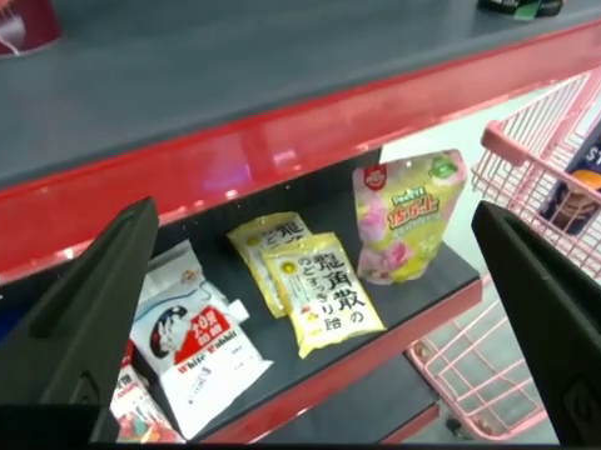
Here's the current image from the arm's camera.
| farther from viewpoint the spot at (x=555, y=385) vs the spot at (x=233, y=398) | the spot at (x=233, y=398) |
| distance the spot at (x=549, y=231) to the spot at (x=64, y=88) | 653 mm |
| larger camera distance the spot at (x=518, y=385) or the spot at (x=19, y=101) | the spot at (x=518, y=385) |
